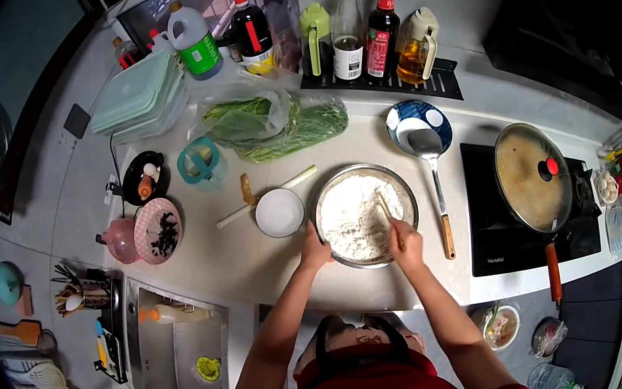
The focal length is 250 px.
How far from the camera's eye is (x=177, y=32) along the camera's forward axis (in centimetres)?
53.9

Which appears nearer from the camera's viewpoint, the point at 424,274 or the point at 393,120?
the point at 424,274

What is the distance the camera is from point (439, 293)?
0.403 metres

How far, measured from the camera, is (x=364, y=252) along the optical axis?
0.601 metres

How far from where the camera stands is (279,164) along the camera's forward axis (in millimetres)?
748

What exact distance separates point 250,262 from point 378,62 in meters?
0.601

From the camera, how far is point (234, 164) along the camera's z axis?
774 mm

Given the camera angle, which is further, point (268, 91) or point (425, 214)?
point (425, 214)

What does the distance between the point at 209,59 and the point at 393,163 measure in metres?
0.657

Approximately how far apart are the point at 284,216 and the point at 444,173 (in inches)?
19.84

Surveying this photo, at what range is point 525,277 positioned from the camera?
535 mm

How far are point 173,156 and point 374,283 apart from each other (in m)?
0.788

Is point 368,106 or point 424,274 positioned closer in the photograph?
point 424,274

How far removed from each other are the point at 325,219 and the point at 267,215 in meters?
0.158

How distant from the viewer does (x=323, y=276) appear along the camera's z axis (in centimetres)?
63.6

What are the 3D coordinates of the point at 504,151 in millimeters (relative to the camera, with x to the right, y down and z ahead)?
(523, -114, 518)

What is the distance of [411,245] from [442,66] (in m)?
0.467

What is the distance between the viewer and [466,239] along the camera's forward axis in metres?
0.612

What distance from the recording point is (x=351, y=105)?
0.730m

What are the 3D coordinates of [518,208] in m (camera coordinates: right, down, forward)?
(0.538, 0.045, 0.480)

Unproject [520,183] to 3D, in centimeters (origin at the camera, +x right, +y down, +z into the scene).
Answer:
(55.5, -2.3, 49.0)
